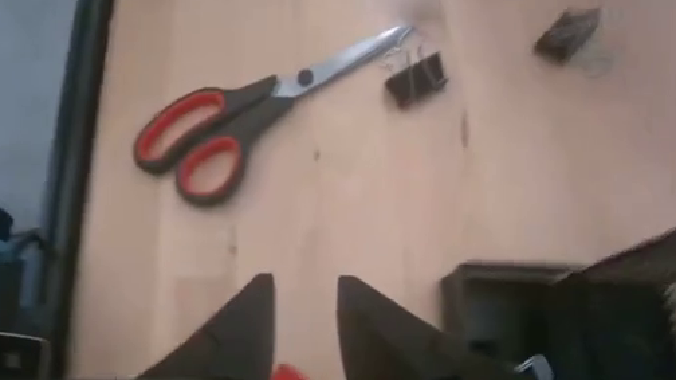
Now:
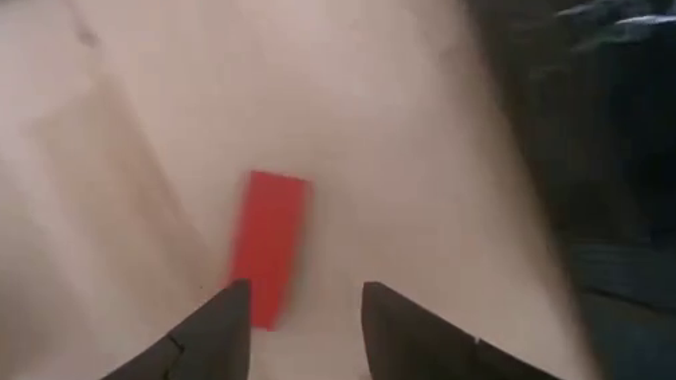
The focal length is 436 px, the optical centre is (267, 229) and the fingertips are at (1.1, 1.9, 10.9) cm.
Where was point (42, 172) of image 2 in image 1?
[171, 303]
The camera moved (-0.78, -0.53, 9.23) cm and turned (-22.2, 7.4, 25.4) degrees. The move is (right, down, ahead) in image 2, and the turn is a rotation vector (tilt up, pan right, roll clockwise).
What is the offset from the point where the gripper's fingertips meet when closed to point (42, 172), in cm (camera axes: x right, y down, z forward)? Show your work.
In image 1: (171, 303)
Lens distortion: small
Corrected for the turn = (171, 303) rotated by (22.2, -7.4, -25.4) degrees = (117, 185)
Disparity in x = 117 - 42 = 75 px
Pixels from centre = 117 - 267 = -150 px
Depth = (focal length · move right - pixels from centre · move ahead) / disparity = (436 · (-0.78) - (-150) · 9.23) / 75 = (-340.08 - (-1384.5)) / 75 = 1044.42 / 75 = 13.9 cm
Right of the camera = (x - centre x) · depth / focal length = (42 - 267) · 13.9 / 436 = -7.2 cm
Down from the camera = (y - centre y) · depth / focal length = (172 - 229) · 13.9 / 436 = -1.8 cm
From the fingertips = (right, down, depth) - fingertips = (-7.2, -1.8, 13.9) - (1.1, 1.9, 10.9) = (-8.3, -3.7, 3.0) cm
Between the fingers? no
